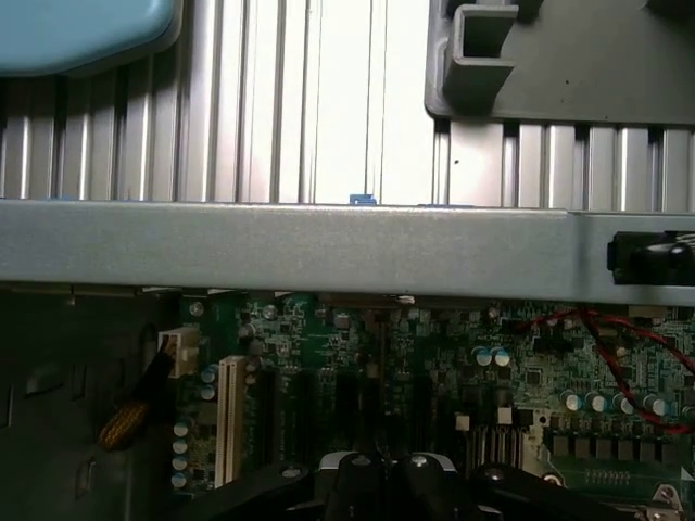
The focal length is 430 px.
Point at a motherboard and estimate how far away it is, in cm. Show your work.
Position in the image: (293, 377)
Endpoints: (175, 392), (633, 409)
Size in pixels = sqrt((633 - 175)^2 + (409 - 392)^2) = 458 px
Actual size: about 24.0 cm
Distance from the camera = focal length * actual size / size in pixels = 430 * 24.0 / 458 = 22.5 cm
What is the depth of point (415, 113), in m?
0.248
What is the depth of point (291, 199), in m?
0.249
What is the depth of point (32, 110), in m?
0.264
